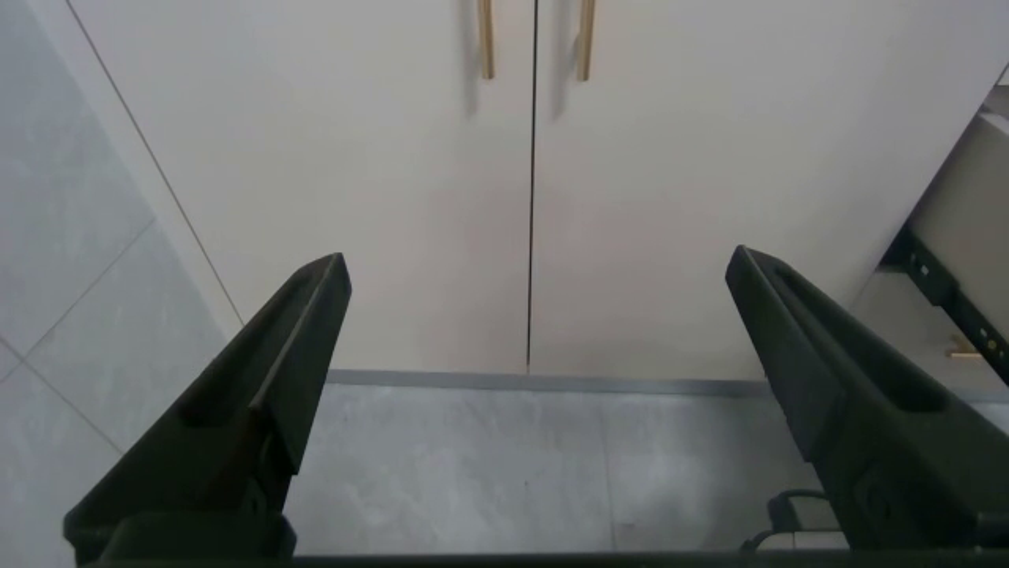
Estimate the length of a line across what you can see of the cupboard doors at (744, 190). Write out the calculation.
True size: about 37.8 cm
Edges: (535, 190), (923, 190)
Size in the image = 923 - 535 = 388 px
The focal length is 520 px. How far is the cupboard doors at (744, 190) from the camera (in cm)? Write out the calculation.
Distance = focal length * true size / size in the image = 520 * 37.8 / 388 = 50.7 cm
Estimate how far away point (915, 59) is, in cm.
41.4
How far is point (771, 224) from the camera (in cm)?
53.5
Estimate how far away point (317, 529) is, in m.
0.701
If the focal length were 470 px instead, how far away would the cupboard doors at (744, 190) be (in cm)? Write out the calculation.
Distance = focal length * true size / size in the image = 470 * 37.8 / 388 = 45.8 cm
